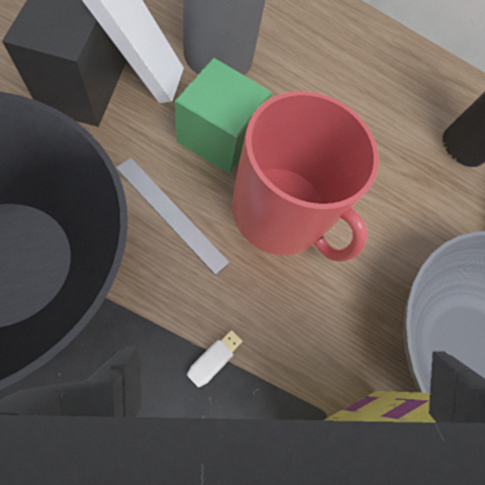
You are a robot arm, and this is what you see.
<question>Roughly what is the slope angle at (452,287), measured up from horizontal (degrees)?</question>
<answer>37</answer>
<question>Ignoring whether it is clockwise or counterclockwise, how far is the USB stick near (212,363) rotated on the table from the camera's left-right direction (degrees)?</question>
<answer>45</answer>
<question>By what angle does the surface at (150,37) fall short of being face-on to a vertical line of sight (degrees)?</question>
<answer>60</answer>
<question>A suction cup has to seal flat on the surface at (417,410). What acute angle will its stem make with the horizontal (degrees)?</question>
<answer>0</answer>
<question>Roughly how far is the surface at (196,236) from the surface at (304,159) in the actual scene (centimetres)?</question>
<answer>11.6</answer>
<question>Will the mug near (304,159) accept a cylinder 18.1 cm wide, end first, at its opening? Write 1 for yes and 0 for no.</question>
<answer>0</answer>
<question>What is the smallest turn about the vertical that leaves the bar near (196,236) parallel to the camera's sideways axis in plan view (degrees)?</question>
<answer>46</answer>
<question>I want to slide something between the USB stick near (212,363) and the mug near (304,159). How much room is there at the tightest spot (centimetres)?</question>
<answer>7.3</answer>
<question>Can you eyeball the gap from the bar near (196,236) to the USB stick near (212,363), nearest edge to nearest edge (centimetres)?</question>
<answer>4.7</answer>
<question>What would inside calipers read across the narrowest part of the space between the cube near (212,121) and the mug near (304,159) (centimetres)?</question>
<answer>1.1</answer>
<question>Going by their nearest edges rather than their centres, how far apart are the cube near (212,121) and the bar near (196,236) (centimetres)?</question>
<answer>4.2</answer>
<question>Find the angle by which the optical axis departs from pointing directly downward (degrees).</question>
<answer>22</answer>
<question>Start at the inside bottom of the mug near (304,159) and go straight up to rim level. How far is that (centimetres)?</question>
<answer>9.5</answer>
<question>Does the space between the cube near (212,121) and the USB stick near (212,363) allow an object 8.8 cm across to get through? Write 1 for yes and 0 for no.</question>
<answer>1</answer>
